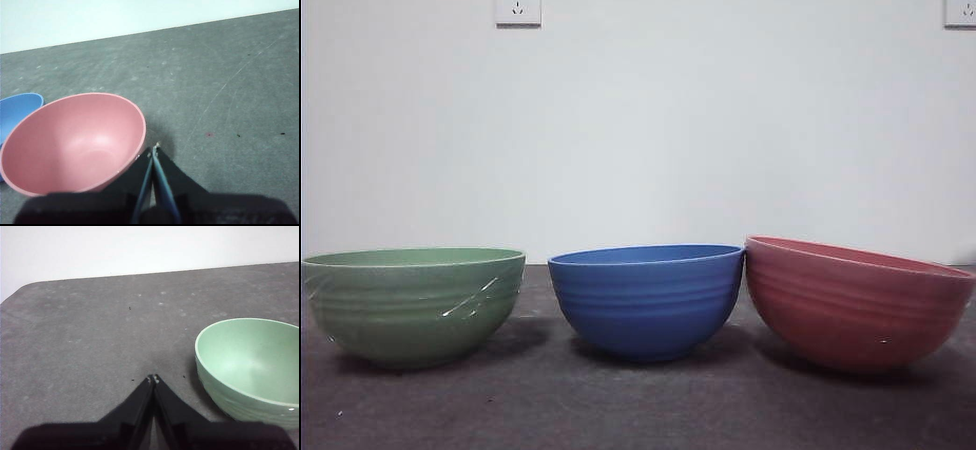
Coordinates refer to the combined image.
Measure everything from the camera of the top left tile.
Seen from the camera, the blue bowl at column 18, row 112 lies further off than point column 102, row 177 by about nine centimetres.
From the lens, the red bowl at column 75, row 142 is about twenty-nine centimetres away.
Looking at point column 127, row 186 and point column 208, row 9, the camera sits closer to point column 127, row 186.
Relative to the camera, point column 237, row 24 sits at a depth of sixty-two centimetres.
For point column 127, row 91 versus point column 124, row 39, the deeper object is point column 124, row 39.
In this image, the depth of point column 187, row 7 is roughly sixty-eight centimetres.
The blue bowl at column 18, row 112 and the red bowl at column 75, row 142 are thirteen centimetres apart.
